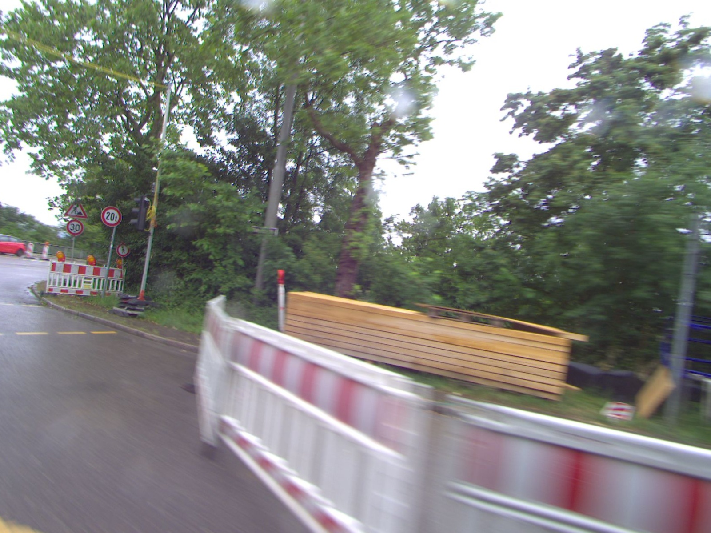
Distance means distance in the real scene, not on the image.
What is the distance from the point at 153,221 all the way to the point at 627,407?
1137cm

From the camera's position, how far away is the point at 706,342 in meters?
7.65

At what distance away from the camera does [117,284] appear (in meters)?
14.2

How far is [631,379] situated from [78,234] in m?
18.0

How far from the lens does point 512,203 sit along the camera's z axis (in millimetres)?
12003

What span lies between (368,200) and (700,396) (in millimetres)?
7388

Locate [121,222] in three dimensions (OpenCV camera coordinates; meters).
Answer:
(-7.30, -1.32, 13.35)

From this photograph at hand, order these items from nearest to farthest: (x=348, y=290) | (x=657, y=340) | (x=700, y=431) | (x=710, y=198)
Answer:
(x=700, y=431), (x=710, y=198), (x=657, y=340), (x=348, y=290)

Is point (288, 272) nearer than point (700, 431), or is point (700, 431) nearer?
point (700, 431)

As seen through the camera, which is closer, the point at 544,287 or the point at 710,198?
the point at 710,198

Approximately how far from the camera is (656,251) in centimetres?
896

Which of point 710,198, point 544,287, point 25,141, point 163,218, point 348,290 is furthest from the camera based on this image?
point 25,141

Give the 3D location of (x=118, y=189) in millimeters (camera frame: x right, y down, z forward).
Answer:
(-7096, -2201, 12825)

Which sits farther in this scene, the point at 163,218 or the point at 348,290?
the point at 163,218

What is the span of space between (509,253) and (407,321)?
652cm

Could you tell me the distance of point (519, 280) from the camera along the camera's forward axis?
455 inches

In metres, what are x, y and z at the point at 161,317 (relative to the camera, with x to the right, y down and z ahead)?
(-4.94, 1.25, 10.85)

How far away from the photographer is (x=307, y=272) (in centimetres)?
1018

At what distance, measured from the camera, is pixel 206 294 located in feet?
38.6

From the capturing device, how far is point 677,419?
6756 millimetres

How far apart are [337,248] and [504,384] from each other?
520 centimetres

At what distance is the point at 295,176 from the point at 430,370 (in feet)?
31.7

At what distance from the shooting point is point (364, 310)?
26.9 feet
